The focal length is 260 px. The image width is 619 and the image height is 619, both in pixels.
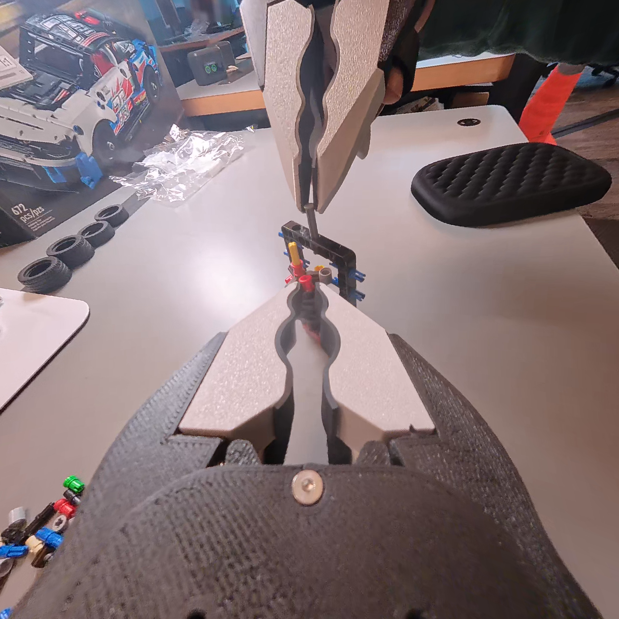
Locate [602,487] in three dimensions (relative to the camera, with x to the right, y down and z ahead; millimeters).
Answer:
(148, 90, 132)

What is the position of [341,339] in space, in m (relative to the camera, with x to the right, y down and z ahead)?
(0.011, 0.011, 0.093)

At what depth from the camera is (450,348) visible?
0.191 m

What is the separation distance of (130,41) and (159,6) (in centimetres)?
383.6

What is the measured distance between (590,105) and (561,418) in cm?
332.7

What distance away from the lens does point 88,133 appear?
421 millimetres

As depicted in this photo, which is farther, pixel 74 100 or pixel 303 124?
pixel 74 100

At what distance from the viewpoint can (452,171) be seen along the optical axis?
307 millimetres

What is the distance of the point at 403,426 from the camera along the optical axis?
6.5 cm

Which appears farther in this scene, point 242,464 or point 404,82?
point 404,82

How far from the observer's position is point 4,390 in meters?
0.221

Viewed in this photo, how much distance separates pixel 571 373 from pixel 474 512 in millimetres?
185

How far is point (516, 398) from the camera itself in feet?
0.536

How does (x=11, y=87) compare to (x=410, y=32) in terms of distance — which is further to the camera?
(x=11, y=87)

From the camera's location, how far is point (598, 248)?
0.749 feet

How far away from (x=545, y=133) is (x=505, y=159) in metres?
2.123

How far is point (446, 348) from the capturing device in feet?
0.627
